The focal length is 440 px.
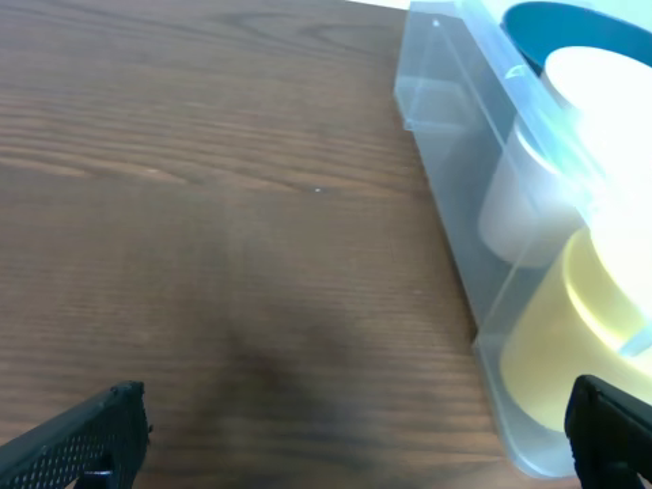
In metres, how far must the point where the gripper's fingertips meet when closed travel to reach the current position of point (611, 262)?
0.105

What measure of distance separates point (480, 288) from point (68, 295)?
0.741 feet

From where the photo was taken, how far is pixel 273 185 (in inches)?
12.43

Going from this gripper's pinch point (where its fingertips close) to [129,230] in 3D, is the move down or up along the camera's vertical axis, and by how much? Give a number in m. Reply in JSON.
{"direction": "up", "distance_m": 0.043}

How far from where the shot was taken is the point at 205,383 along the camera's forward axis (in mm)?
218

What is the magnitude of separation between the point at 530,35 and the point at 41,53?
0.415 metres

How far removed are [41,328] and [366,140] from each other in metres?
0.259

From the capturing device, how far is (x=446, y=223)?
0.989 feet

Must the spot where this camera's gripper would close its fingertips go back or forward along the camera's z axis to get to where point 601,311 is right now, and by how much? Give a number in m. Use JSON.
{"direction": "forward", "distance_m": 0.054}

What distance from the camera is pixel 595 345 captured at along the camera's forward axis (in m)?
0.154

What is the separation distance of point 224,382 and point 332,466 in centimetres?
6.5

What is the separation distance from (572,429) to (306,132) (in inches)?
12.11

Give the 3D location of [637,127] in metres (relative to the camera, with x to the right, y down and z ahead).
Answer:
(0.142, -0.054, 0.193)

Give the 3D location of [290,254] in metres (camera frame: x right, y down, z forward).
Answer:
(-0.022, 0.006, 0.277)

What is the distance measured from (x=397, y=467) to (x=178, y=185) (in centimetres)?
21.9

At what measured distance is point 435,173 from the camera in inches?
12.60

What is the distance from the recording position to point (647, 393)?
0.146m

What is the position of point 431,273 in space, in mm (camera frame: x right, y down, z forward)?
(69, 19, 284)

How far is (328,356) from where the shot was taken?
0.236m

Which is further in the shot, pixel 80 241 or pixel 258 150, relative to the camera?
pixel 258 150

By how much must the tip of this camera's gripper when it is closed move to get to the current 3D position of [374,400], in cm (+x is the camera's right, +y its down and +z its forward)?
(2.1, 4.5, 12.9)

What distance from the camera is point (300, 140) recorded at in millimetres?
353

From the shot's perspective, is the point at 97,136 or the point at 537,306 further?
the point at 97,136

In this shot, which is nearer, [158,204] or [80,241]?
[80,241]

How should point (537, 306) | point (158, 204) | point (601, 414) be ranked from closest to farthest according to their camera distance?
point (601, 414) < point (537, 306) < point (158, 204)

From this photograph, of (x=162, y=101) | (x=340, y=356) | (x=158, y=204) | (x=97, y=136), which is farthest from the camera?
(x=162, y=101)

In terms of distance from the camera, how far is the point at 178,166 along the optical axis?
0.314 metres
